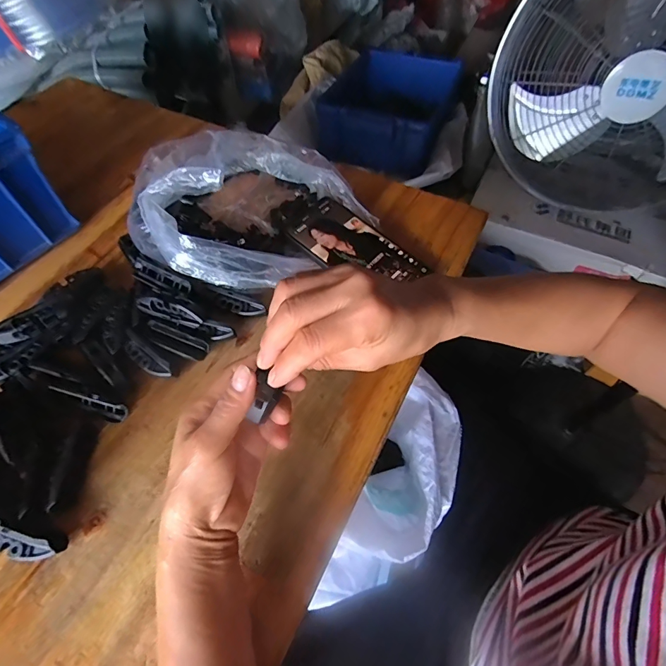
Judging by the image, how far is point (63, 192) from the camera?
22.22 inches

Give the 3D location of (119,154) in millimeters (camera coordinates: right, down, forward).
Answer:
(-322, -269, 600)

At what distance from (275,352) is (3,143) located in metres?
0.372

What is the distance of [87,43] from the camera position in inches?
33.96

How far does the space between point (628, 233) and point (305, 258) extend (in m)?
0.742

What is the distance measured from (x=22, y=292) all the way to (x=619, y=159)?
1172mm

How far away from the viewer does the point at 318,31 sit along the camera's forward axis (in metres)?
1.412

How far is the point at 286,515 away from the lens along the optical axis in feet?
1.010

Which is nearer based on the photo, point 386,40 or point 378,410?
point 378,410

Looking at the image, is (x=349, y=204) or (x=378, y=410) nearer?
(x=378, y=410)

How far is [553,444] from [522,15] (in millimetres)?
952

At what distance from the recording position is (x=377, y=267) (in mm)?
425

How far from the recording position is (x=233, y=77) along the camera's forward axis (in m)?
1.099

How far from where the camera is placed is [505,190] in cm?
85.6

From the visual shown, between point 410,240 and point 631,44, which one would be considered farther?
point 631,44

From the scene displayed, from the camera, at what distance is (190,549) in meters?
0.234

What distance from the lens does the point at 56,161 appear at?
584 mm

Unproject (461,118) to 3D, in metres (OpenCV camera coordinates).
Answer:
(0.341, -0.567, 1.053)

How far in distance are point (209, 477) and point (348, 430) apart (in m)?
0.139

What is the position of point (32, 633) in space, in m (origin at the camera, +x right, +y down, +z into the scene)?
(-0.206, 0.206, 0.272)

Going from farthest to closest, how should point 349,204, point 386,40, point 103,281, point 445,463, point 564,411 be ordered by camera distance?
point 386,40 > point 564,411 > point 445,463 > point 349,204 > point 103,281

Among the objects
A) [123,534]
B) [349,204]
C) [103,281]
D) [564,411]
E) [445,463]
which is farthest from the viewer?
[564,411]

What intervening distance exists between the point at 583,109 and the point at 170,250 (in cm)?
74.9
